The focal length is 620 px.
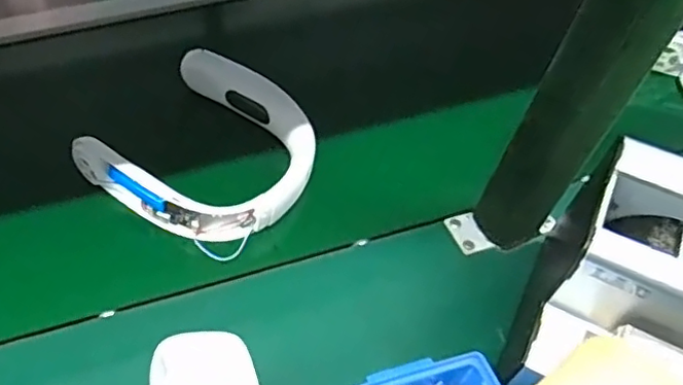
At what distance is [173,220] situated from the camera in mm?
565

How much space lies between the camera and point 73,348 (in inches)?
18.69

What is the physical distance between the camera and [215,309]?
0.535 metres

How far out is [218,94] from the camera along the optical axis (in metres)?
0.674

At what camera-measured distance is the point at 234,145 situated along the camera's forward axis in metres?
0.727

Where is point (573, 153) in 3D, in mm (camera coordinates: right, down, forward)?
(165, -29, 510)

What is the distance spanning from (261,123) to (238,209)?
14.0 cm

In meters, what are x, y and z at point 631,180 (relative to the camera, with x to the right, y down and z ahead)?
(0.204, -0.009, 0.511)

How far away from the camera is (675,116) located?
0.870 meters

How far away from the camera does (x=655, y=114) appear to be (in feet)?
2.904

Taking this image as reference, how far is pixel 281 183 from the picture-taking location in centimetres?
58.5

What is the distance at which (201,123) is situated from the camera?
723 millimetres

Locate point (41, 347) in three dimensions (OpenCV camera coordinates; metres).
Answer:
(-0.246, 0.127, 0.470)

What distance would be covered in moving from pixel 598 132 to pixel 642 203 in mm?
60
